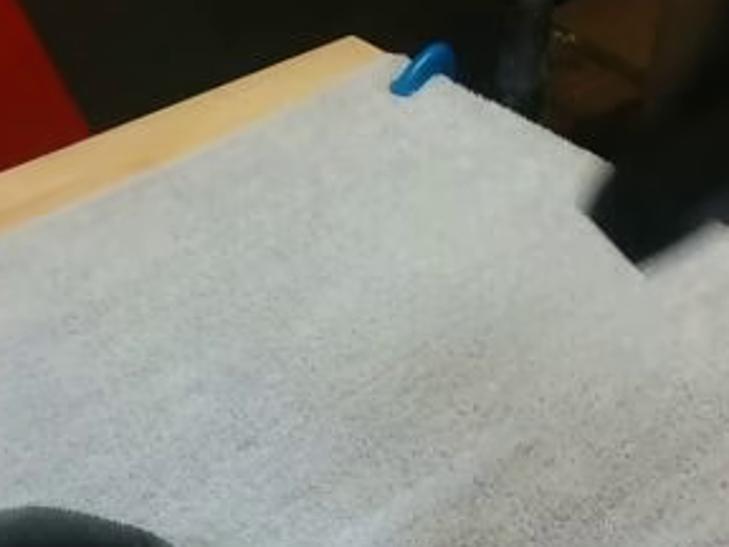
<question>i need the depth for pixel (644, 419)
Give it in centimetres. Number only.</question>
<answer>57.2</answer>
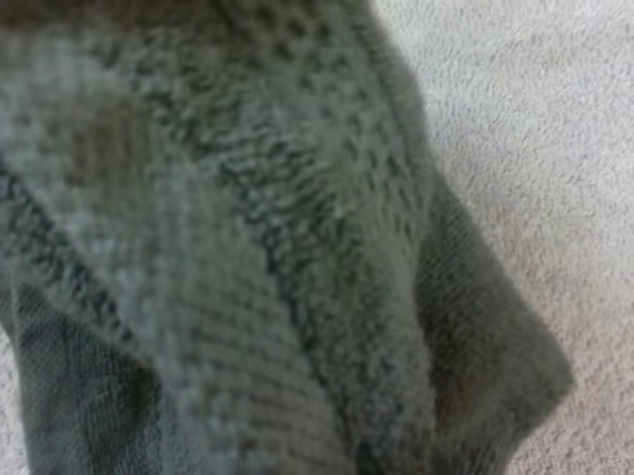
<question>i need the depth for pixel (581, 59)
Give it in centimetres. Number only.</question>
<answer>21.5</answer>
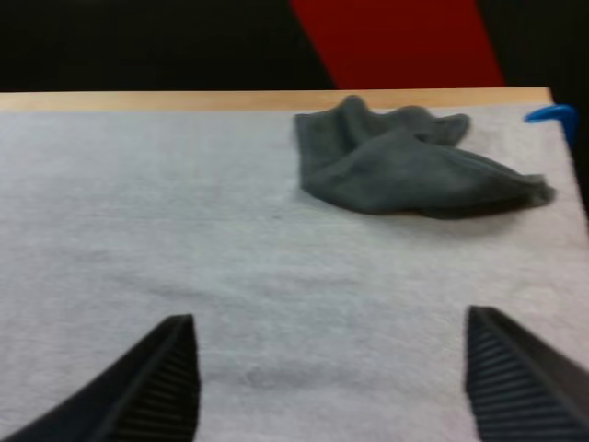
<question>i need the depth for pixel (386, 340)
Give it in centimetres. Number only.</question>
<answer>47.7</answer>
